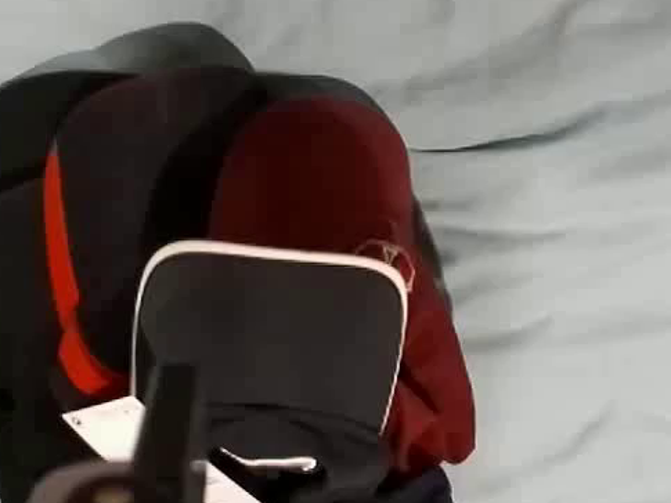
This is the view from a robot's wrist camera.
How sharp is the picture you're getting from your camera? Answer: It's rather soft and blurry, with little fine detail.
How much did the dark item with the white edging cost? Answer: I can't tell its price.
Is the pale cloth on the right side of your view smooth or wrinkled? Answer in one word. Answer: Wrinkled
depth from camera for the point at [502, 304]
I need it in meters. Roughly is fine. Answer: The range from the camera to the point at [502, 304] is 0.63 m.
At what distance from the camera does the red cap located at [309, 169] appear? I need it in meters. Roughly is fine. Answer: The red cap located at [309, 169] lies at roughly 0.50 m from the camera.
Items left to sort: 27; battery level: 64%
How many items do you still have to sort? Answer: I have 27 items left to sort.
